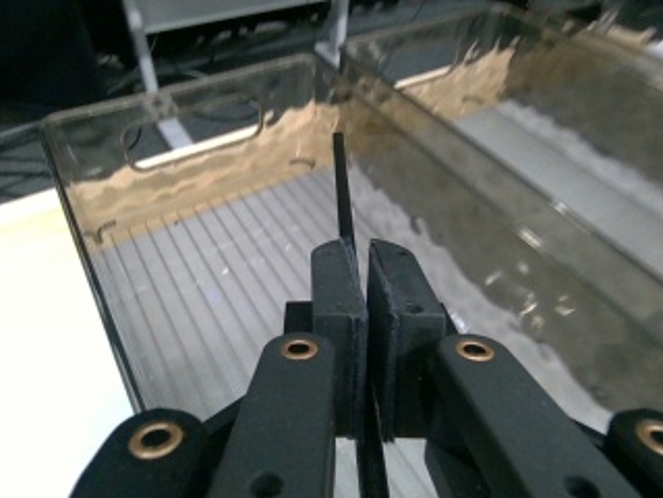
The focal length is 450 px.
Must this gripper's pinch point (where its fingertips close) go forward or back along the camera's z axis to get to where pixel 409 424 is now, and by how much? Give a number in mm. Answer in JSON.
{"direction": "back", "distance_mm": 32}

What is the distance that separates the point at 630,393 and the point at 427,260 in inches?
4.22

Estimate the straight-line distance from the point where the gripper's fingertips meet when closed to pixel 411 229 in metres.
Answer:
0.14

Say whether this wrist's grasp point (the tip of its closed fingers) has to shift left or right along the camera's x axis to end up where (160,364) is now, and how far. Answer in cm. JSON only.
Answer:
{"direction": "left", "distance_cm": 8.9}

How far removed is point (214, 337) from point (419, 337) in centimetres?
16.8

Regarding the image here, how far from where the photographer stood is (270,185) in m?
0.30

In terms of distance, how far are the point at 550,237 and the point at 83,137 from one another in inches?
9.23

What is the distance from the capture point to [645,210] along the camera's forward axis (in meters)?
0.31

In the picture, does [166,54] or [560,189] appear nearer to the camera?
[560,189]

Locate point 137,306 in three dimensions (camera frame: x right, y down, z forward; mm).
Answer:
(-102, 30, 233)

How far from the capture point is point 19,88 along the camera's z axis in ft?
4.12

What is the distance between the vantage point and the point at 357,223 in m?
0.29

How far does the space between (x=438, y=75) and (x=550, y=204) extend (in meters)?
0.20

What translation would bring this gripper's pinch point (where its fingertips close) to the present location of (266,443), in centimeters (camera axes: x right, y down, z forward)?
(-1.4, 1.5, -6.1)

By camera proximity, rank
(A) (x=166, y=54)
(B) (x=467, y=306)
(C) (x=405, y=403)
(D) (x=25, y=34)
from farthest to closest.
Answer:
(A) (x=166, y=54) → (D) (x=25, y=34) → (B) (x=467, y=306) → (C) (x=405, y=403)

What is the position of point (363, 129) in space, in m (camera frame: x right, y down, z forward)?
(0.018, -0.069, 0.259)

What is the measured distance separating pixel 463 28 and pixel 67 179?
11.32 inches

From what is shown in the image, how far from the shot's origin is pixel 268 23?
187.7cm

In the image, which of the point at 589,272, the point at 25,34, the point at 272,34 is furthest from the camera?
the point at 272,34

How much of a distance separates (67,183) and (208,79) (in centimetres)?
9.4

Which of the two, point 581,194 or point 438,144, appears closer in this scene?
point 438,144

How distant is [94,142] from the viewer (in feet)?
0.77

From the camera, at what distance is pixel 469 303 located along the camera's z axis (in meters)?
0.23

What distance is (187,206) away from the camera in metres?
0.28

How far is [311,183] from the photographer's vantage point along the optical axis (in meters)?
0.30

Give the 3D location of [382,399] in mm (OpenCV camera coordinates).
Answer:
(9, 27, 82)

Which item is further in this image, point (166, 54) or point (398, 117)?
point (166, 54)
